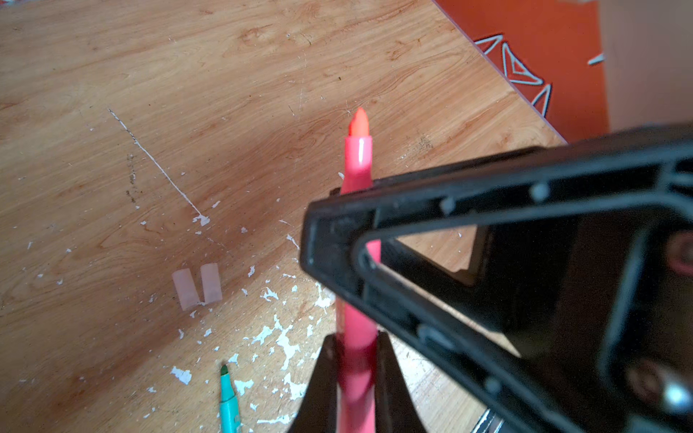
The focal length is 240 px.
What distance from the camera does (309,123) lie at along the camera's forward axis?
34.1cm

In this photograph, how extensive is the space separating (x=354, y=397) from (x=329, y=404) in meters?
0.025

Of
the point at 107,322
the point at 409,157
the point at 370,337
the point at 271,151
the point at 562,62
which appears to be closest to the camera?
the point at 370,337

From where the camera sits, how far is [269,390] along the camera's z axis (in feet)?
0.775

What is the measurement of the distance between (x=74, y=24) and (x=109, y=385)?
1.346 feet

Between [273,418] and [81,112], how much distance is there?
381 millimetres

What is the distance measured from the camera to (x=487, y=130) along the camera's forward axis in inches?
15.97

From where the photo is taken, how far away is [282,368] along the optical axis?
0.244m

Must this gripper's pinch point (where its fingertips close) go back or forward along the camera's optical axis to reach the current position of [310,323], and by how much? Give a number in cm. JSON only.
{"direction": "forward", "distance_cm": 16.8}

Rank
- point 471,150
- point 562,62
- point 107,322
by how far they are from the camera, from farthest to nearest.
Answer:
point 562,62 → point 471,150 → point 107,322

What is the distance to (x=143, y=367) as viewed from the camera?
0.223m

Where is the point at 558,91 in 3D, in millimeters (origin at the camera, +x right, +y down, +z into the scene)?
(403, -213, 475)

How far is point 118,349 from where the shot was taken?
0.733 feet

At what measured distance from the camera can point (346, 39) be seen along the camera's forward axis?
1.332 feet

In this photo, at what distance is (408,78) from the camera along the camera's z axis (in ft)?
1.336

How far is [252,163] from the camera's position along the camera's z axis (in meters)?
0.306

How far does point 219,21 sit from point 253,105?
0.494 ft

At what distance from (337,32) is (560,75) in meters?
0.425

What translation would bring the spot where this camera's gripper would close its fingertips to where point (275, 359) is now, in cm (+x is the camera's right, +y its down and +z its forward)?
(-7.7, 9.2, 15.1)

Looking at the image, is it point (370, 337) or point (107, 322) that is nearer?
point (370, 337)

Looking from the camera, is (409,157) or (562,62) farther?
(562,62)

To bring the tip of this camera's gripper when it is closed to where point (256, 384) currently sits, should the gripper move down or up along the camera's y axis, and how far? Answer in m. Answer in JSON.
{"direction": "down", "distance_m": 0.109}

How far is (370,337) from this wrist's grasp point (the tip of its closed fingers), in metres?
0.018

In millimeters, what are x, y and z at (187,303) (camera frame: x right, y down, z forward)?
(-162, 87, 238)

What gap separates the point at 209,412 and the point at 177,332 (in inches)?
2.96

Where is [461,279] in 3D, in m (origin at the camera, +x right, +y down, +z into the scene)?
(0.044, 0.026, 0.097)
